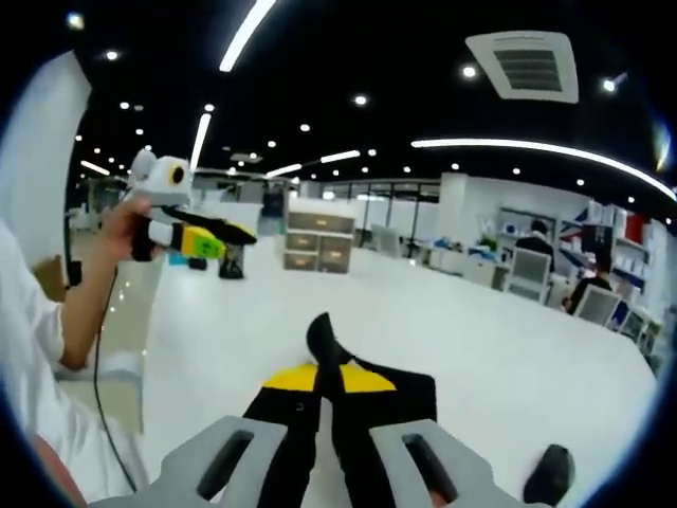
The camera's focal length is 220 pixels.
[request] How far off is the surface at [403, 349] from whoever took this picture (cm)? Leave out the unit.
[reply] 36.0
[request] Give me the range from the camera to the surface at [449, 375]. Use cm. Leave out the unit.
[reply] 28.5
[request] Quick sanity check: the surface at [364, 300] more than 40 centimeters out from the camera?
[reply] Yes
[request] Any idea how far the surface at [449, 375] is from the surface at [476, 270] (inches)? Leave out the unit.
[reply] 101.6
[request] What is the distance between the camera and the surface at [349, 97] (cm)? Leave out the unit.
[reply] 273.3
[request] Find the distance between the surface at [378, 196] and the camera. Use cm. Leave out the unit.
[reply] 617.1
